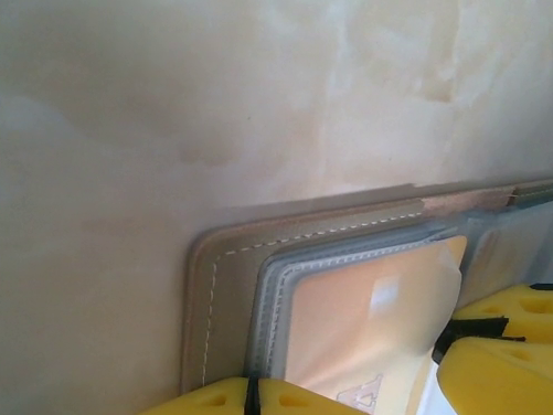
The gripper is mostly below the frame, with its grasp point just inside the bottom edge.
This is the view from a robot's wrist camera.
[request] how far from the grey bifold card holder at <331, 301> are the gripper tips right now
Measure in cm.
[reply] Distance is 2.7 centimeters.
